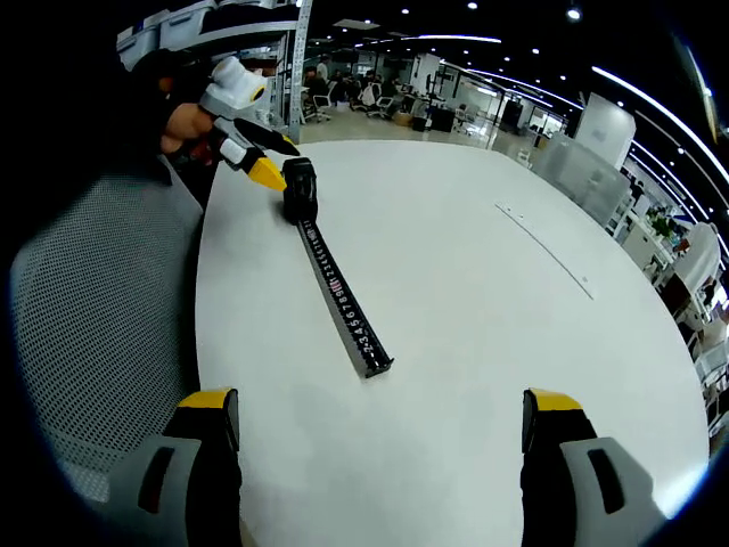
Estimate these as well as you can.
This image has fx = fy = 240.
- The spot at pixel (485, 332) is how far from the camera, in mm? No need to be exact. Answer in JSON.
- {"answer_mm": 251}
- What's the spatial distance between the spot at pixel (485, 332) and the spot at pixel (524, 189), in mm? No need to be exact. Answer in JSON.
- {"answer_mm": 638}
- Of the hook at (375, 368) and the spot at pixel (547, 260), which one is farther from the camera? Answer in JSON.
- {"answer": "spot at pixel (547, 260)"}
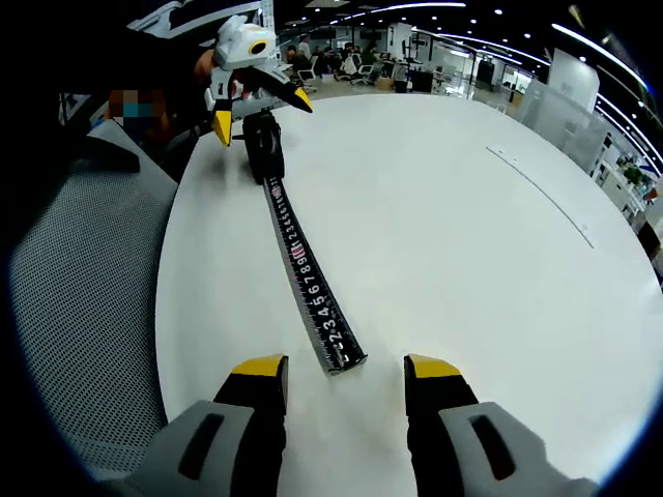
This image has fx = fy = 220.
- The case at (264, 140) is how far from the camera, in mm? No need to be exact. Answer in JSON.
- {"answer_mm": 235}
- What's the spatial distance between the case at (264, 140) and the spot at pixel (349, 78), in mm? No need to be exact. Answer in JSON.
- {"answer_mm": 5106}
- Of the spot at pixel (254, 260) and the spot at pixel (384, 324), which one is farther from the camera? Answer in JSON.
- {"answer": "spot at pixel (254, 260)"}
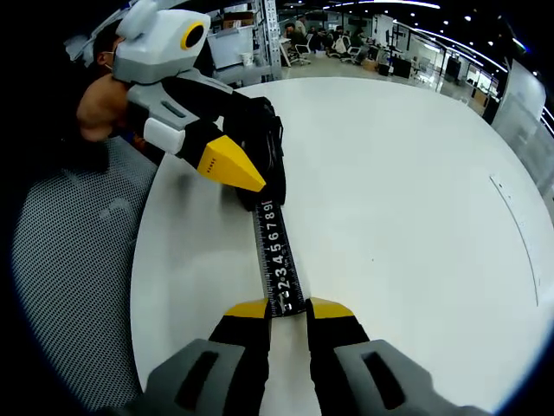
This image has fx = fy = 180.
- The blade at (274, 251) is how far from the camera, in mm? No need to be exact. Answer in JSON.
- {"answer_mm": 131}
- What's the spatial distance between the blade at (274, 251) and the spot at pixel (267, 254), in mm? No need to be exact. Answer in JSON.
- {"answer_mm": 6}
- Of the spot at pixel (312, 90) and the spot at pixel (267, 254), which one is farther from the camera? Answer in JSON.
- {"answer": "spot at pixel (312, 90)"}
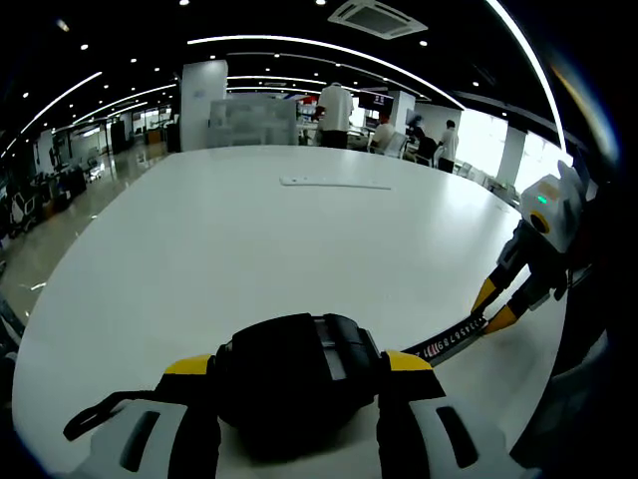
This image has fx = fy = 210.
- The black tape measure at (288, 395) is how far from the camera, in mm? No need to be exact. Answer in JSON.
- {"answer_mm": 62}
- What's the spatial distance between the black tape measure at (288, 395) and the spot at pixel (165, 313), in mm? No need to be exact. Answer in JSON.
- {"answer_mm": 159}
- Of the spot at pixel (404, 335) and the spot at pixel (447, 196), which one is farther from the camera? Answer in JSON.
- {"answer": "spot at pixel (447, 196)"}
